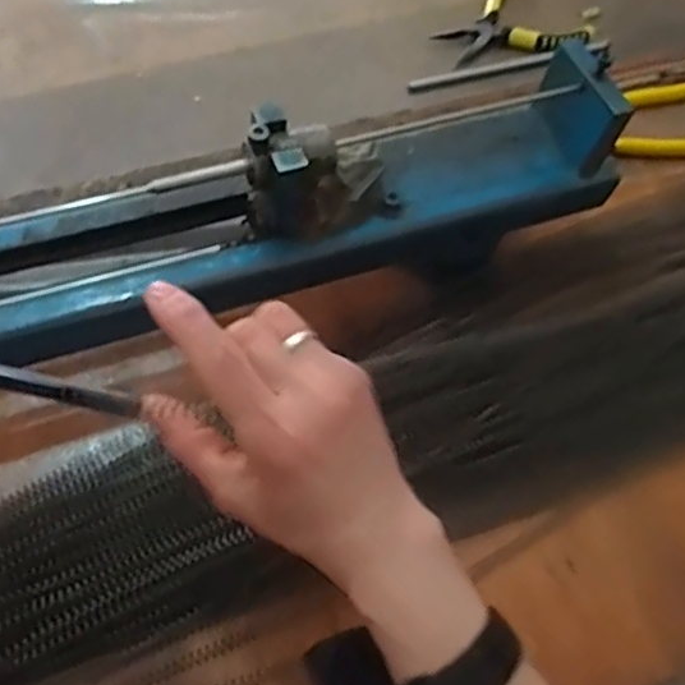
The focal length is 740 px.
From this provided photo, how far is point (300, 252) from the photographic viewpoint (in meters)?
0.472

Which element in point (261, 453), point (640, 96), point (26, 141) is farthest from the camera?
point (640, 96)

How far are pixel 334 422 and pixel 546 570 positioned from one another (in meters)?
0.235

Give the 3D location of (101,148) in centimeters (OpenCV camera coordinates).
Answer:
(-19.9, -16.0, 59.6)

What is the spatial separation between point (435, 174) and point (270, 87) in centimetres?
21.8

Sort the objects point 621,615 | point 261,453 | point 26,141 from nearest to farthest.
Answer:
point 261,453, point 621,615, point 26,141

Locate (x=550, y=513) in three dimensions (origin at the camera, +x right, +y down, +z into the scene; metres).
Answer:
(0.133, 0.109, 0.493)

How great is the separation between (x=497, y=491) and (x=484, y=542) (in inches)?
1.34

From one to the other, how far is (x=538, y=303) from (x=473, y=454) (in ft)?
0.430

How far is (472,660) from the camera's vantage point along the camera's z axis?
0.343m

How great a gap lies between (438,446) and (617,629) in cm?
14.7

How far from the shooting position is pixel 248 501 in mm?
325

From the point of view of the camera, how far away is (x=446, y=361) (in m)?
0.523

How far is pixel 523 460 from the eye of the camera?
1.649 ft

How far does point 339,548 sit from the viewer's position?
331 millimetres

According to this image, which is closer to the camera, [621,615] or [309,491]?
[309,491]

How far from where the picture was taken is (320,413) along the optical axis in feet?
1.028

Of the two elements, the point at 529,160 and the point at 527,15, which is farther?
the point at 527,15

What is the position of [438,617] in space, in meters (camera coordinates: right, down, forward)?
(0.041, 0.117, 0.330)

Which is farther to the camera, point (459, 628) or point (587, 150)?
point (587, 150)

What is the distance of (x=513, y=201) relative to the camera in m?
0.502

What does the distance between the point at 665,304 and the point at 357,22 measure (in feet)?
1.220

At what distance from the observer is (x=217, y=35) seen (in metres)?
0.641
